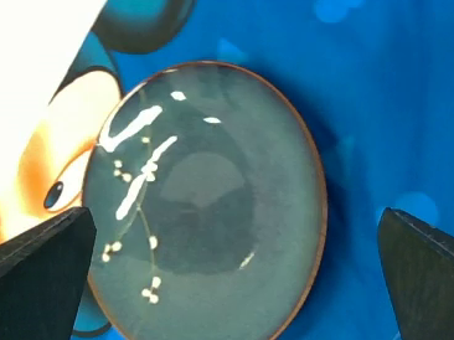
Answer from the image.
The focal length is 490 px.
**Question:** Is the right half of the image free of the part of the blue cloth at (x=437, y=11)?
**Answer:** no

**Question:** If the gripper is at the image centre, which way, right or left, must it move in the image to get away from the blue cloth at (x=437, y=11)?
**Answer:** left

